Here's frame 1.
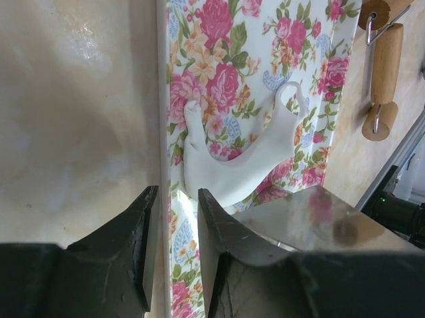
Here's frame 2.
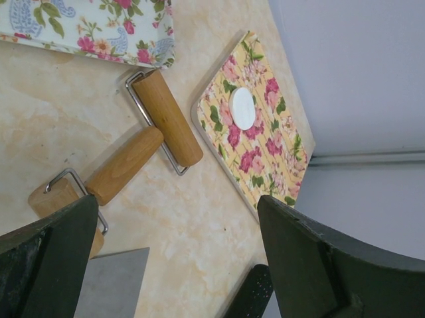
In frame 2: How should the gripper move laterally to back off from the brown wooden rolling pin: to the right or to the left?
Right.
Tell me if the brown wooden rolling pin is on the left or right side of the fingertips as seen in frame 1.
Right.
